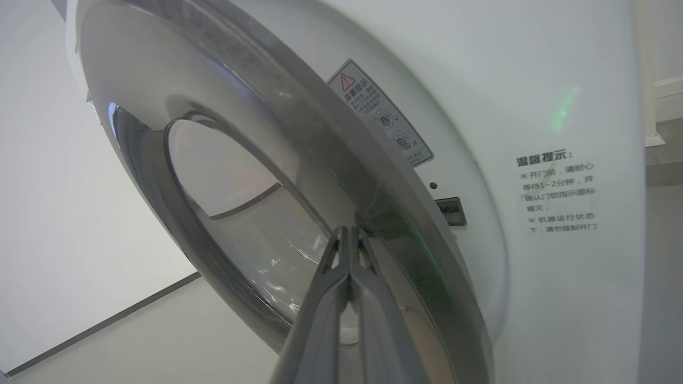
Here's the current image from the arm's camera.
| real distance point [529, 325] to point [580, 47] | 15.4 cm |
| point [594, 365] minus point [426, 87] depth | 2.0 cm |
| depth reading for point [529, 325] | 15.6 cm |
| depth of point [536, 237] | 12.7 cm |
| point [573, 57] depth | 8.9 cm |
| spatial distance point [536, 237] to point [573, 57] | 8.2 cm |
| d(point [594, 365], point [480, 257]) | 8.9 cm |
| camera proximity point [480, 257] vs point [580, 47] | point [580, 47] |
